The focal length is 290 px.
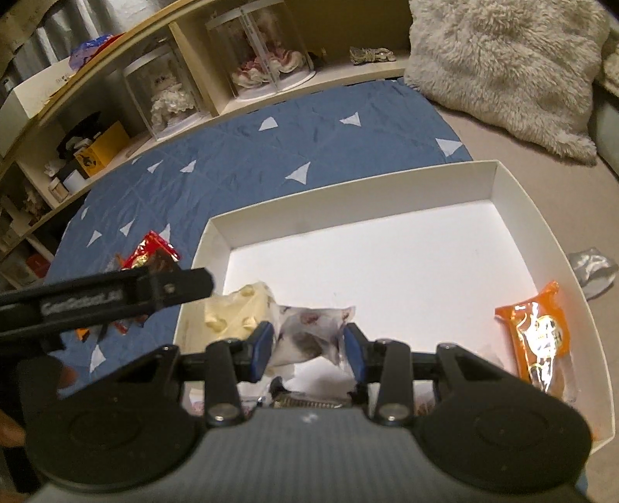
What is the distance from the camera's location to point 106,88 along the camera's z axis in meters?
0.656

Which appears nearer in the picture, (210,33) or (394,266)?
(394,266)

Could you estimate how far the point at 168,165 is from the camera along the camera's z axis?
485mm

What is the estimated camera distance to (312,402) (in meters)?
0.172

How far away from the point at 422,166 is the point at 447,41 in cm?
22.4

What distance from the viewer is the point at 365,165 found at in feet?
1.107

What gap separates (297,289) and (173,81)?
0.581 meters

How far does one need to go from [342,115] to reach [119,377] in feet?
1.485

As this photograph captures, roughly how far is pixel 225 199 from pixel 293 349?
296 mm

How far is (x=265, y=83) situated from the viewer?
525 millimetres

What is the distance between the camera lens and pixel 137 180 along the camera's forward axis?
0.492 metres

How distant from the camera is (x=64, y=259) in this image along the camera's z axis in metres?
0.426

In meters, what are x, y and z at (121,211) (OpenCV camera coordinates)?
(-0.344, -0.094, 0.443)

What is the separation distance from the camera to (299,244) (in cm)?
30.1

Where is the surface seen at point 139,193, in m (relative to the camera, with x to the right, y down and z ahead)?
(-0.315, -0.128, 0.458)

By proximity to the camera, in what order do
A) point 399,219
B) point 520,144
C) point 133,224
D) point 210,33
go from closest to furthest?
point 399,219, point 520,144, point 133,224, point 210,33

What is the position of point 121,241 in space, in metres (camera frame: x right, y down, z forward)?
(-0.304, -0.034, 0.394)

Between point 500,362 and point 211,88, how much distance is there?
0.663 metres

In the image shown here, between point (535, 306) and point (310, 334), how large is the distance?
16.8 centimetres

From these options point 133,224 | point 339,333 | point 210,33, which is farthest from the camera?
point 210,33

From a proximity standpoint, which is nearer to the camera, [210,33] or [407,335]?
[407,335]

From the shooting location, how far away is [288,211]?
29.2 centimetres

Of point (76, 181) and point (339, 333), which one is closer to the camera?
point (339, 333)
